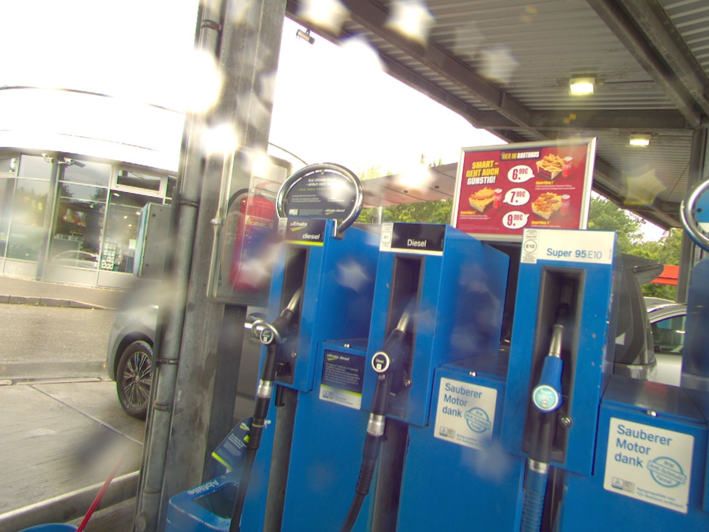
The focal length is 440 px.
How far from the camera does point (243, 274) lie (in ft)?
6.16

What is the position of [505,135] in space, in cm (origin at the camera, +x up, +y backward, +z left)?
(35, -119, -42)

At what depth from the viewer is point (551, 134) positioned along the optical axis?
1.15m

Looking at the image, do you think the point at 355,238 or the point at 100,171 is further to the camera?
the point at 100,171

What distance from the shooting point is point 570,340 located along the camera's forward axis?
7.05ft

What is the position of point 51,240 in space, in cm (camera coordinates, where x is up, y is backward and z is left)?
(69, -1357, 893)

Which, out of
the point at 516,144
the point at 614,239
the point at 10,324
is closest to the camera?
the point at 614,239

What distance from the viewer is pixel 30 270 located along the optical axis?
1368 cm

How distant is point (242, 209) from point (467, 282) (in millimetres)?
1065

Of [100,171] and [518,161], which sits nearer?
[518,161]

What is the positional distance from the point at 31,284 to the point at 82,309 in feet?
10.1

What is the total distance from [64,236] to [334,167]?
15.6 m

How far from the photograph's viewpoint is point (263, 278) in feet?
6.27

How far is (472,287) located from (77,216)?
20.0 meters

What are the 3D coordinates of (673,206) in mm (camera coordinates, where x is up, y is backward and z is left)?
(1821, -13289, -10122)

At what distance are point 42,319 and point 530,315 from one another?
354 inches

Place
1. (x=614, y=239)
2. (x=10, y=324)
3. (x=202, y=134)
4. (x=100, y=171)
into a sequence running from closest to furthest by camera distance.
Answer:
(x=614, y=239), (x=202, y=134), (x=10, y=324), (x=100, y=171)

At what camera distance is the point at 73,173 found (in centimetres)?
1626

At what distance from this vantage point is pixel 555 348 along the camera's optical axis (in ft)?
7.12

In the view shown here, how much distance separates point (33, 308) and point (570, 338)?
10626 millimetres

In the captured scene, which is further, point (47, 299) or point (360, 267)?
point (47, 299)

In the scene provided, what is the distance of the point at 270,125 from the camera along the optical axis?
1.90 meters

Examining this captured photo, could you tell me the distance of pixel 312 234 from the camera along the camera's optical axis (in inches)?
54.3
